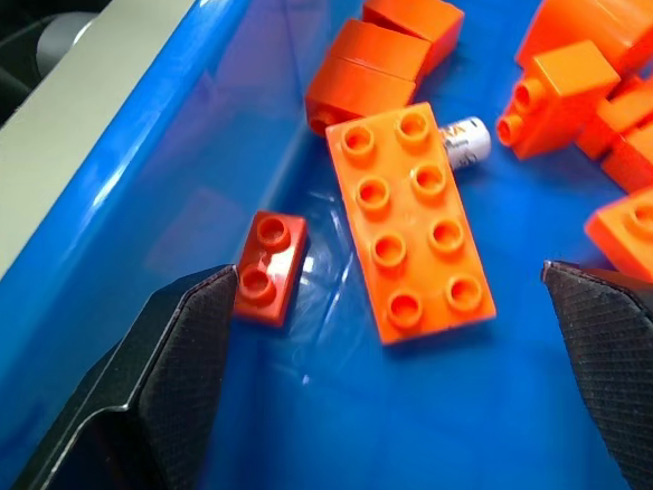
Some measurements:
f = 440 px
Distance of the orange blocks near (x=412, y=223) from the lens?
I'd estimate 11.1 centimetres.
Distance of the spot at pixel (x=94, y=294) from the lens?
I'd estimate 7.6 centimetres.
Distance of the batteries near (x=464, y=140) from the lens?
I'd estimate 13.0 centimetres.
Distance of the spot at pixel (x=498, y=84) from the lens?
I'd estimate 15.4 centimetres.
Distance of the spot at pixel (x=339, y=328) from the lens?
I'd estimate 11.6 centimetres.
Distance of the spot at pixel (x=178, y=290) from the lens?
I'd estimate 7.8 centimetres.
